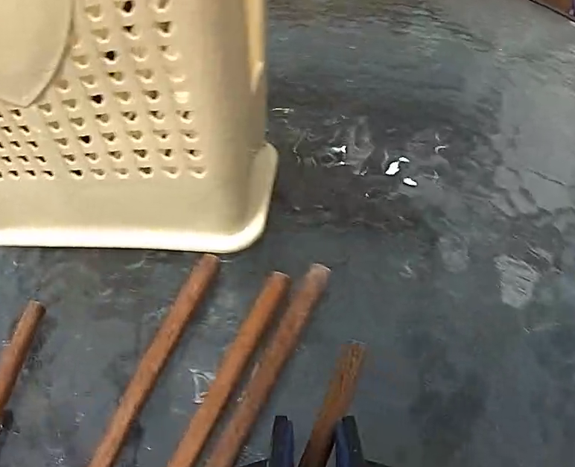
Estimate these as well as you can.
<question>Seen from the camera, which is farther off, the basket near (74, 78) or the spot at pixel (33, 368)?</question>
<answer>the spot at pixel (33, 368)</answer>
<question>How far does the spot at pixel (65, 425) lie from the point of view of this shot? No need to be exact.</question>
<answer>The camera is 13 cm from the spot at pixel (65, 425).</answer>
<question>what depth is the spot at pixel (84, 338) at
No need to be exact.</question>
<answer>That's 15 cm.</answer>
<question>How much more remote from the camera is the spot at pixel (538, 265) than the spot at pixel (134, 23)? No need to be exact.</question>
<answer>Looks like 6 cm.</answer>
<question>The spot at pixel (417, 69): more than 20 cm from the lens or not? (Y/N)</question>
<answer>Y</answer>
